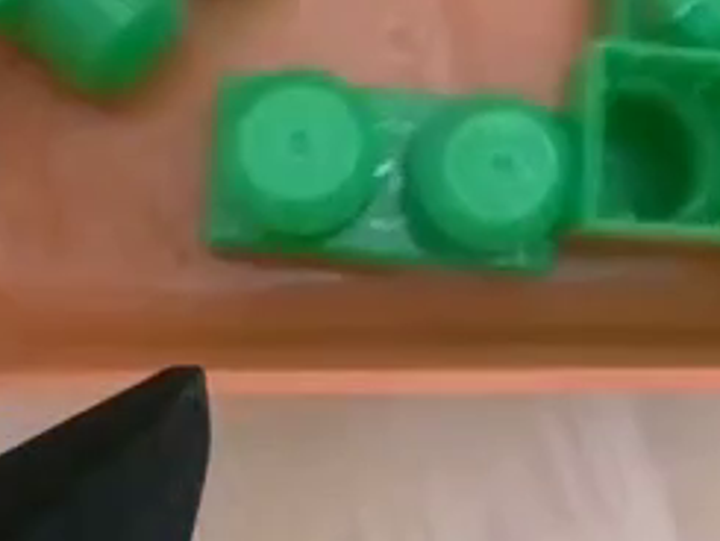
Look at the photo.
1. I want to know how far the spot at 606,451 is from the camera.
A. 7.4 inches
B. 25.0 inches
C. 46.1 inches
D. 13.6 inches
A
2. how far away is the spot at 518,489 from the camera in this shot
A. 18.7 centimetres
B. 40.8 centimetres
A
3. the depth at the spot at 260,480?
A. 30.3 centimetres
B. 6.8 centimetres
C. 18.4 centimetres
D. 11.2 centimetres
C
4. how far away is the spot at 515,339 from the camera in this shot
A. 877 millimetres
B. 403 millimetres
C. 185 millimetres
C
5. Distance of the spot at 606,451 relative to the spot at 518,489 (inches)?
0.8 inches.
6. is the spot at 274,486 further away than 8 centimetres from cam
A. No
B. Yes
B
